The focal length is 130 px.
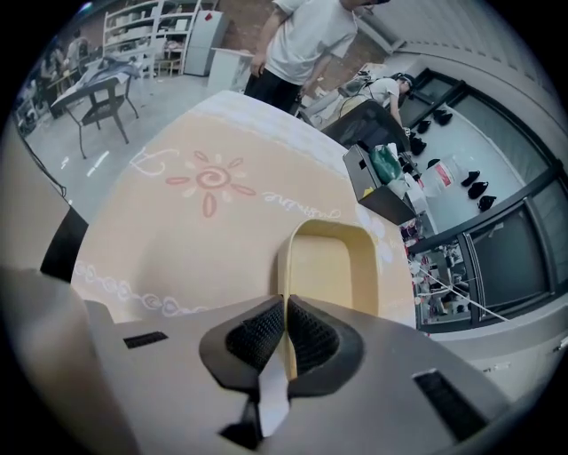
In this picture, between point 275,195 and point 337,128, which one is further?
point 337,128

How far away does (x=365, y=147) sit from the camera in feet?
1.247

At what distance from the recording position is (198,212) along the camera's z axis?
5.97 inches

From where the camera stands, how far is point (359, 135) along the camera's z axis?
0.662 m

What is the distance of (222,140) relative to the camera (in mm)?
208

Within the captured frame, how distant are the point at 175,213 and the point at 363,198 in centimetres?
40.3

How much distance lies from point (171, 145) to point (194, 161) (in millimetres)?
59

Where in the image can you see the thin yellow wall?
(286, 267)

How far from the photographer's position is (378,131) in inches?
22.54

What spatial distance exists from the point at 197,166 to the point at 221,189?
56 mm

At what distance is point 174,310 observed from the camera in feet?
0.337

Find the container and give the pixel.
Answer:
(330,271)

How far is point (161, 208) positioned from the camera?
0.426 feet

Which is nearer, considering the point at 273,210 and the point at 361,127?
the point at 273,210

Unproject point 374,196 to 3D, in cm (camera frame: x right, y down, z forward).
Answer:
(24.6, -9.1, 32.7)

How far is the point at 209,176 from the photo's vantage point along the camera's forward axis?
6.91 inches

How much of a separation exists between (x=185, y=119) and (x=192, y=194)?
193 millimetres

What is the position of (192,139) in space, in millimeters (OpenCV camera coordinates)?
(-164, -159, 181)
